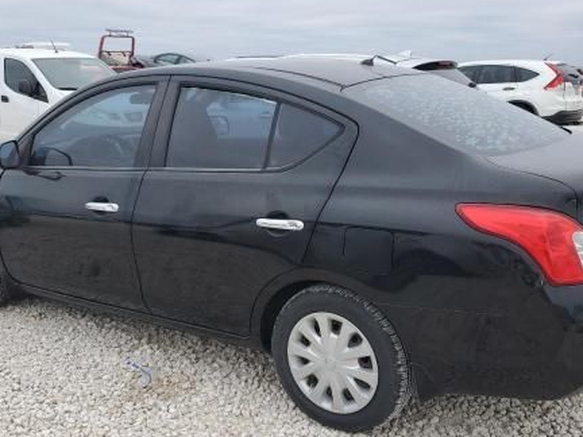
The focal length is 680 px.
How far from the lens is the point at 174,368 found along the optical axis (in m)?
3.61

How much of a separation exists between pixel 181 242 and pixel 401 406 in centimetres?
125

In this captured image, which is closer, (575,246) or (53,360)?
(575,246)

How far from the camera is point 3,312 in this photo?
443 centimetres

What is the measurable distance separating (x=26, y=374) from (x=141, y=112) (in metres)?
1.51

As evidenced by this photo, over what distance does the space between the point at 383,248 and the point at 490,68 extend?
44.8ft

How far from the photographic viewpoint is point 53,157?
3.89 m

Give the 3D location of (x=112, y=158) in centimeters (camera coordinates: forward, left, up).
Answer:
(361, 94, 32)

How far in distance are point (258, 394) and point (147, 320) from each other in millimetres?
714

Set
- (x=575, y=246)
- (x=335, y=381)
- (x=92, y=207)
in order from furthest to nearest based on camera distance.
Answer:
(x=92, y=207) → (x=335, y=381) → (x=575, y=246)

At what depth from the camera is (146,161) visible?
343cm

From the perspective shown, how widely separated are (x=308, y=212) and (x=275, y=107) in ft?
1.83

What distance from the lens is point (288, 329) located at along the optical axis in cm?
298

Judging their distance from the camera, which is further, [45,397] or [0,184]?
[0,184]

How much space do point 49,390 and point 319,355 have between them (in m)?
1.46

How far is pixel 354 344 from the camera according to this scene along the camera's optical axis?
283 cm

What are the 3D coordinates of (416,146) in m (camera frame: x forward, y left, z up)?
(2.70, -0.49, 0.28)

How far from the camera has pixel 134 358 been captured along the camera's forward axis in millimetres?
3744

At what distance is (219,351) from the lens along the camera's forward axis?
382 centimetres

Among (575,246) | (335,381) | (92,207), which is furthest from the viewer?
(92,207)

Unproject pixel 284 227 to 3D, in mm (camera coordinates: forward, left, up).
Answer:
(2871, 31, -37)

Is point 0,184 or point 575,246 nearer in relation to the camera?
point 575,246

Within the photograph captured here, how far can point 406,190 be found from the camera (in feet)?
8.68
